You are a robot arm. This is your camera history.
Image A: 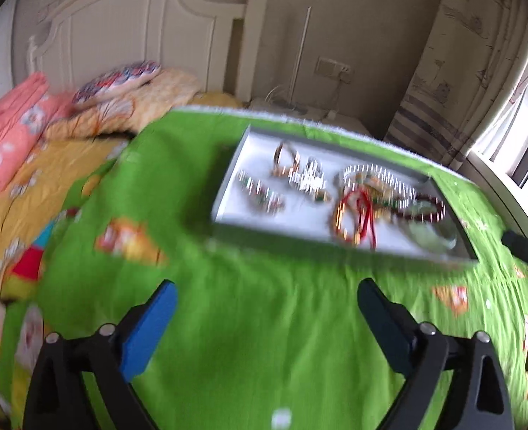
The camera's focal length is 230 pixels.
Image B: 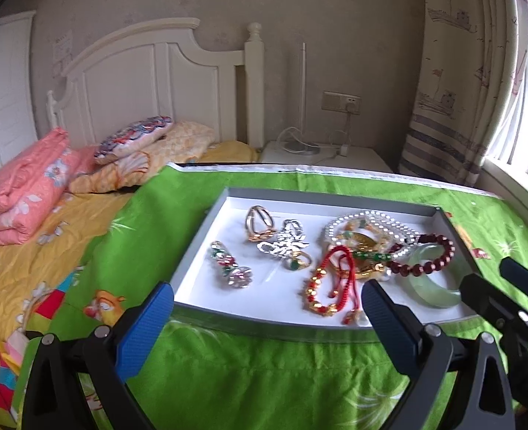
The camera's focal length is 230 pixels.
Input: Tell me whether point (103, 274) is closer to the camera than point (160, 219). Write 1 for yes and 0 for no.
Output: 1
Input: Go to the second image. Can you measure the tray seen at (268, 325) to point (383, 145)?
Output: Approx. 108.4cm.
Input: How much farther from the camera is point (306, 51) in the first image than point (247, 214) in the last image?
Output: 50.6cm.
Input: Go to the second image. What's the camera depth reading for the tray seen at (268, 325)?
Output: Approx. 14.6cm.
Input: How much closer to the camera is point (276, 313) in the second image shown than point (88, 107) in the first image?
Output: 39.0cm.
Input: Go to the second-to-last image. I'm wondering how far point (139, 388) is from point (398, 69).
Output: Approx. 125.1cm.
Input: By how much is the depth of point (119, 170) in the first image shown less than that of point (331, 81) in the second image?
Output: 62.4cm.
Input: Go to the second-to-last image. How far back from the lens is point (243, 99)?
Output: Approx. 92.5cm.
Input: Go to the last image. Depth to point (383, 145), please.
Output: Approx. 96.5cm.
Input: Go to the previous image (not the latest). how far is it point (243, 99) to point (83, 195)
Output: Approx. 82.6cm.
